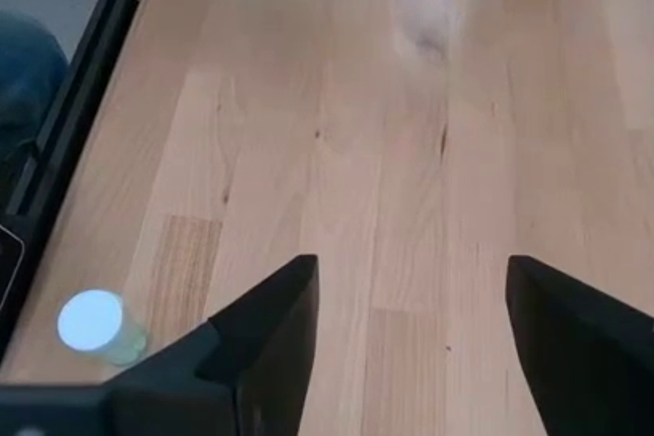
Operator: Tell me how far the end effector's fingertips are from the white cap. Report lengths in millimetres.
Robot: 182
